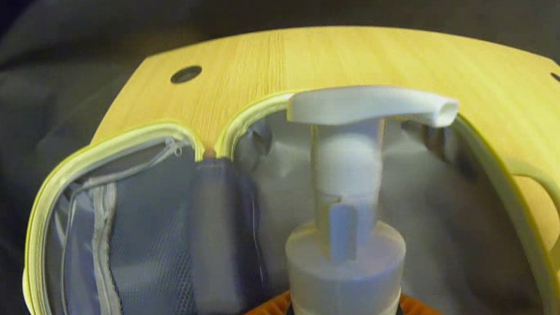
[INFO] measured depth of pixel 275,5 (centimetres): 41
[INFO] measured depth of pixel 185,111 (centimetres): 32
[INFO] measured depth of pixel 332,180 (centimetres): 8
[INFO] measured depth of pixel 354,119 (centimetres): 7
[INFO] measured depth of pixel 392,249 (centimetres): 8
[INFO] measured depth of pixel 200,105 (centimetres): 32
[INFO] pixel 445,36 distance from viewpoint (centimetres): 44
